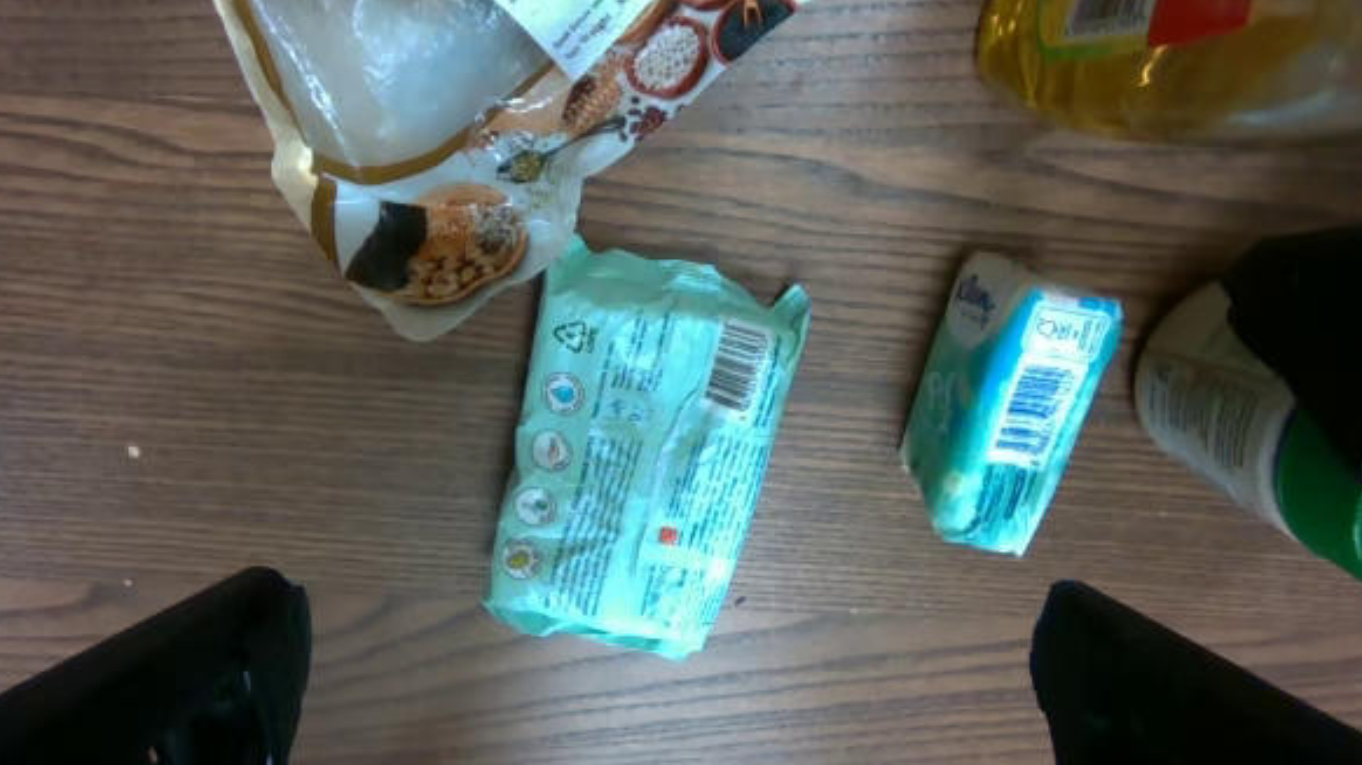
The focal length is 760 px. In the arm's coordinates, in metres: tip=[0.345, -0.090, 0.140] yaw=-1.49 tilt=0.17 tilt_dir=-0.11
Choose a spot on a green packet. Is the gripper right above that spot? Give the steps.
Green packet: at (651, 450)
Spot straight below the gripper: (648, 338)
Gap right in the image ≈ 0.001 m
Gap up in the image ≈ -0.035 m
Image right, in the arm's axes = (cos(yaw), sin(yaw)) = (cos(-1.49), sin(-1.49)) = (0.081, -0.997)
Image up, in the arm's axes = (-sin(yaw), cos(yaw)) = (0.997, 0.081)
Move = gap right * image right + gap up * image up = 0.001 * (0.081, -0.997) + (-0.035) * (0.997, 0.081) = (-0.035, -0.004) m
Target = tip + move = (0.345, -0.090) + (-0.035, -0.004) = (0.310, -0.094) m
Length of the move = sqrt((-0.035)^2 + (-0.004)^2) = 0.035 m
Lined up (within 0.02 m)? 0.035 >= 0.02, so no
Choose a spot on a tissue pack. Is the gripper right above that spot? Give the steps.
Tissue pack: at (1009, 401)
Spot straight below the gripper: (648, 338)
Gap right in the image ≈ 0.093 m
Gap up in the image ≈ -0.009 m
Image right, in the arm's axes = (cos(yaw), sin(yaw)) = (cos(-1.49), sin(-1.49)) = (0.081, -0.997)
Image up, in the arm's axes = (-sin(yaw), cos(yaw)) = (0.997, 0.081)
Move = gap right * image right + gap up * image up = 0.093 * (0.081, -0.997) + (-0.009) * (0.997, 0.081) = (-0.001, -0.093) m
Target = tip + move = (0.345, -0.090) + (-0.001, -0.093) = (0.344, -0.183) m
Length of the move = sqrt((-0.001)^2 + (-0.093)^2) = 0.093 m
Lined up (within 0.02 m)? 0.093 >= 0.02, so no
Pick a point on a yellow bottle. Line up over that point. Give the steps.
Yellow bottle: at (1180, 17)
Spot straight below the gripper: (648, 338)
Gap right in the image ≈ 0.094 m
Gap up in the image ≈ 0.079 m
Image right, in the arm's axes = (cos(yaw), sin(yaw)) = (cos(-1.49), sin(-1.49)) = (0.081, -0.997)
Image up, in the arm's axes = (-sin(yaw), cos(yaw)) = (0.997, 0.081)
Move = gap right * image right + gap up * image up = 0.094 * (0.081, -0.997) + 0.079 * (0.997, 0.081) = (0.086, -0.087) m
Target = tip + move = (0.345, -0.090) + (0.086, -0.087) = (0.431, -0.177) m
Length of the move = sqrt(0.086^2 + (-0.087)^2) = 0.122 m
Lined up before moving (within 0.02 m)? 0.122 >= 0.02, so no
